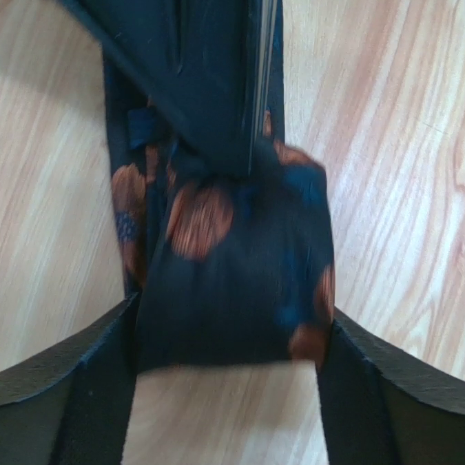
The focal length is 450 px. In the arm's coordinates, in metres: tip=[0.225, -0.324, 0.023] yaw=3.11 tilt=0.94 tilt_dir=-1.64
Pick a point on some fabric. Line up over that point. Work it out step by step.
Fabric: pixel (227, 240)
Spot straight below the gripper: (227, 309)
Error right in the image ≈ -0.002 m
Error up in the image ≈ 0.021 m
Image right, in the arm's axes = (cos(yaw), sin(yaw)) = (cos(3.11), sin(3.11)) = (-1.000, 0.032)
Image up, in the arm's axes = (-sin(yaw), cos(yaw)) = (-0.032, -1.000)
Move = error right * image right + error up * image up = -0.002 * (-1.000, 0.032) + 0.021 * (-0.032, -1.000) = (0.001, -0.021) m
Target = tip + move = (0.225, -0.324) + (0.001, -0.021) = (0.226, -0.345) m
Length of the move = sqrt(0.001^2 + (-0.021)^2) = 0.021 m
Lined up already (within 0.02 m)? 0.021 >= 0.02, so no
